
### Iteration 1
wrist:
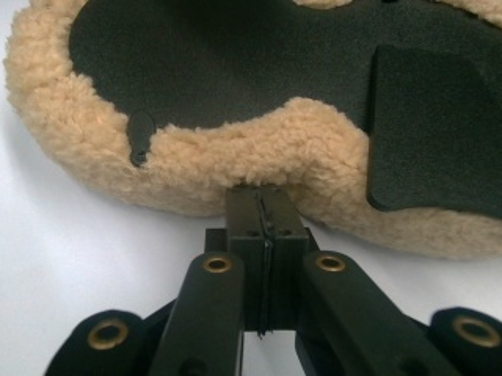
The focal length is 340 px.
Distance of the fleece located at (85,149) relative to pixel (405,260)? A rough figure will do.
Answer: 4 inches
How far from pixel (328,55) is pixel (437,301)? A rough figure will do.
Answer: 3 inches
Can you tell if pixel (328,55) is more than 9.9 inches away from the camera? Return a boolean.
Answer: false

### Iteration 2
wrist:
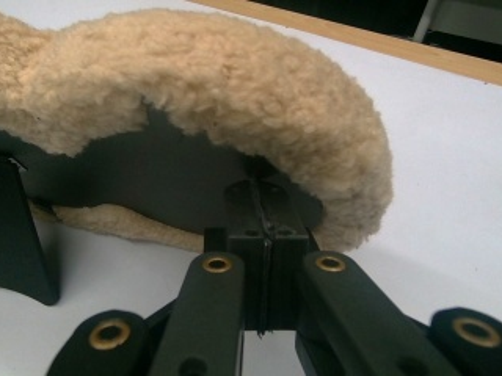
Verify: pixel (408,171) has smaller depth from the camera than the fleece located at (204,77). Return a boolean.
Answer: false
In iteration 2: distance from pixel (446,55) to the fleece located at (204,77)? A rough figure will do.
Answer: 15 inches
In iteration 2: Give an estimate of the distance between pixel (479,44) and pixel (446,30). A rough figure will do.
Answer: 6 inches
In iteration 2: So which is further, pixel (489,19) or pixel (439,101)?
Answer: pixel (489,19)
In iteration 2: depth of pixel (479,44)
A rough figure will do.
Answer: 61 inches
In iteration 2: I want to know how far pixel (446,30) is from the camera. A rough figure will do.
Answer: 61 inches
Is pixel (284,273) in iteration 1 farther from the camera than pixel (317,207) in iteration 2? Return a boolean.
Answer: false
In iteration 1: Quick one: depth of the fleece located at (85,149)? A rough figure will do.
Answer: 3 inches
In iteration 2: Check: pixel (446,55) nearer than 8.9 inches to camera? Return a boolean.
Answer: false
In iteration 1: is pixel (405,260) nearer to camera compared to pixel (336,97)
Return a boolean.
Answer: false
